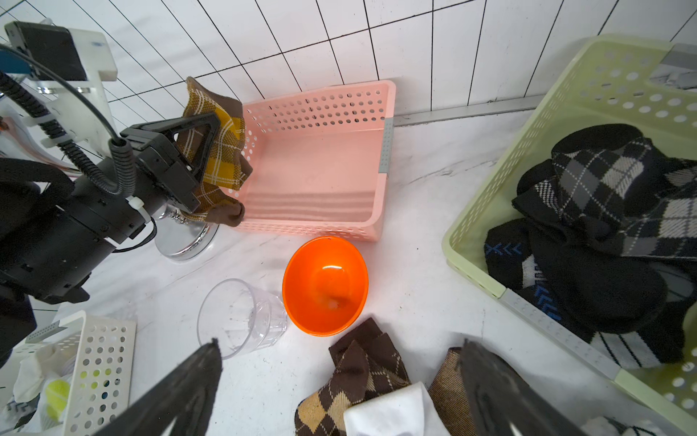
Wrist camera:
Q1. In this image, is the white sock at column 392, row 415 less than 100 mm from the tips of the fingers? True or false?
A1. false

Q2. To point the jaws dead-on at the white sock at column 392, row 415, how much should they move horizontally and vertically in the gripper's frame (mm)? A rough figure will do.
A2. 51 to the right / 175 down

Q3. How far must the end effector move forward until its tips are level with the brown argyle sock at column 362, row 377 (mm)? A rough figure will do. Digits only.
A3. 96

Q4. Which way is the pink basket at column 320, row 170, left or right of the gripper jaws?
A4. left

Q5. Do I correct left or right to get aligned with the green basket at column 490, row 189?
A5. right

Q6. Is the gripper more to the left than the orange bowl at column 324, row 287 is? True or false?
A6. false

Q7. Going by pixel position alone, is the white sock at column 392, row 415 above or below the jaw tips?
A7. below

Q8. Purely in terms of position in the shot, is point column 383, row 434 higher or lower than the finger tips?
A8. lower

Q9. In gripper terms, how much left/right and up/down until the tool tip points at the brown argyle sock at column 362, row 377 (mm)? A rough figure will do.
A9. 24 to the right / 164 down

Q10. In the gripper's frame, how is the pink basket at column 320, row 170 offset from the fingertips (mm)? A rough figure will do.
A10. 36 to the left / 35 down / 360 forward

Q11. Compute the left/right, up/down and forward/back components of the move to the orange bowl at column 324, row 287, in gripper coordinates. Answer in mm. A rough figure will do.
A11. 22 to the left / 143 down / 199 forward

